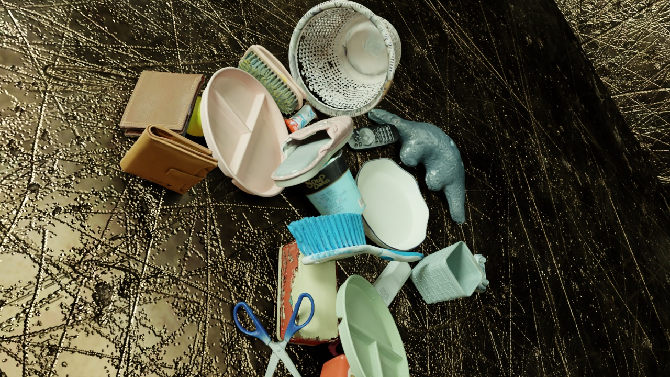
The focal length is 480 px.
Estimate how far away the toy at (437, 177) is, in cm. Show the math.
Opposite edges: (369, 111), (465, 220)
True span ≈ 34.7 cm
Apparent span = √((465 - 369)² + (220 - 111)²) = 145 px
Depth = focal length · true span / apparent span = 480 · 34.7 / 145 = 114.9 cm
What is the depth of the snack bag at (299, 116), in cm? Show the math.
Opposite edges: (287, 127), (313, 109)
True span ≈ 6.3 cm
Apparent span = √((313 - 287)² + (127 - 109)²) = 32 px
Depth = focal length · true span / apparent span = 480 · 6.3 / 32 = 94.5 cm
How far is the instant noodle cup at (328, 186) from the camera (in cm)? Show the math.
Opposite edges: (334, 155), (360, 214)
True span ≈ 12.1 cm
Apparent span = √((360 - 334)² + (214 - 155)²) = 64 px
Depth = focal length · true span / apparent span = 480 · 12.1 / 64 = 90.8 cm
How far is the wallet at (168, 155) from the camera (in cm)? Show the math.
Opposite edges: (133, 143), (203, 178)
True span ≈ 11.3 cm
Apparent span = √((203 - 133)² + (178 - 143)²) = 78 px
Depth = focal length · true span / apparent span = 480 · 11.3 / 78 = 69.5 cm
